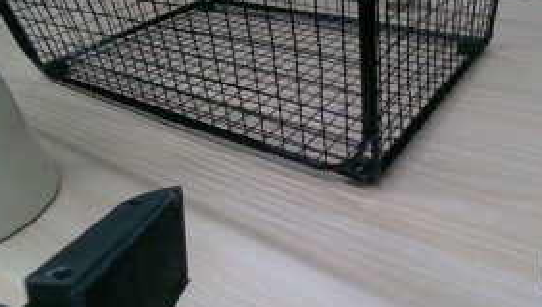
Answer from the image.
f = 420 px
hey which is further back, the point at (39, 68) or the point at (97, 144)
the point at (39, 68)

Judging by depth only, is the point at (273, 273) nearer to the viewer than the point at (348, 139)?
yep

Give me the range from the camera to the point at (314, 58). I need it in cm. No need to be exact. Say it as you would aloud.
thirty-five centimetres

